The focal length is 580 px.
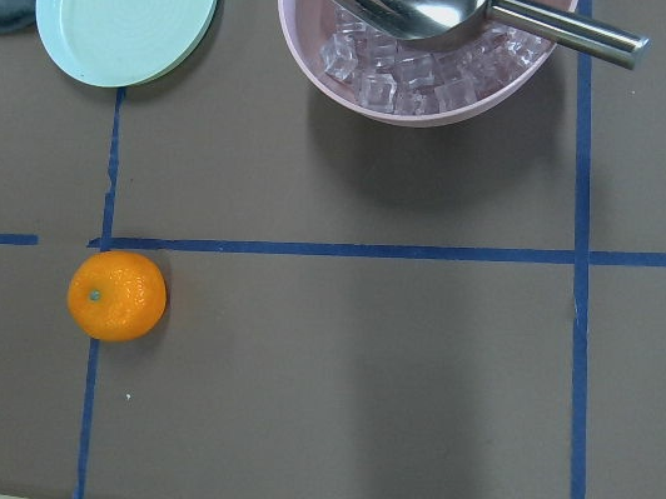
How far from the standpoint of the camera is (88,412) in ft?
1.703

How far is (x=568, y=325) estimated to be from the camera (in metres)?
0.422

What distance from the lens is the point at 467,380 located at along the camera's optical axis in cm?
43.8

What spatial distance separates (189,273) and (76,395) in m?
0.151

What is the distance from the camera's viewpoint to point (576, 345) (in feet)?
1.378

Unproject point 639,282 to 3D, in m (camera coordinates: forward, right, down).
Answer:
(0.413, 0.223, 0.024)

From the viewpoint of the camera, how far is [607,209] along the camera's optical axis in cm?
42.2

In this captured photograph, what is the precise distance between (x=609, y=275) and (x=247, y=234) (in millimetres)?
289

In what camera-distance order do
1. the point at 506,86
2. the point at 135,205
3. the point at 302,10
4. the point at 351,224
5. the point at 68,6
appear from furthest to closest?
the point at 68,6 → the point at 135,205 → the point at 351,224 → the point at 302,10 → the point at 506,86

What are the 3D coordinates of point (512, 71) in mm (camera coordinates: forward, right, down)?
(391, 124, -123)

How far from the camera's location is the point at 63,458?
52.1cm

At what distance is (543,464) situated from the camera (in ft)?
1.373

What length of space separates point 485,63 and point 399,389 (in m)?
0.252

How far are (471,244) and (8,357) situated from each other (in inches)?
17.02

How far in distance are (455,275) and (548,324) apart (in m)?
0.078

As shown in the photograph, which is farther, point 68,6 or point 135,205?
point 68,6

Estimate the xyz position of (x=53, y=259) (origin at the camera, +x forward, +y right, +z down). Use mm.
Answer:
(544, -258, 9)

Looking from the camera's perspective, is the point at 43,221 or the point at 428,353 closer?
the point at 428,353

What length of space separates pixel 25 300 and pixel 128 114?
0.198 meters

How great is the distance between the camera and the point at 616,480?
1.330 ft

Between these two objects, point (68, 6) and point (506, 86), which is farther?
point (68, 6)

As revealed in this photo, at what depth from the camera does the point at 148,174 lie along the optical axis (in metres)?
0.526

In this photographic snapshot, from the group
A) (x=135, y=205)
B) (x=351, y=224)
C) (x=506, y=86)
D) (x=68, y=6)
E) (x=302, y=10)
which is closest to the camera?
(x=506, y=86)
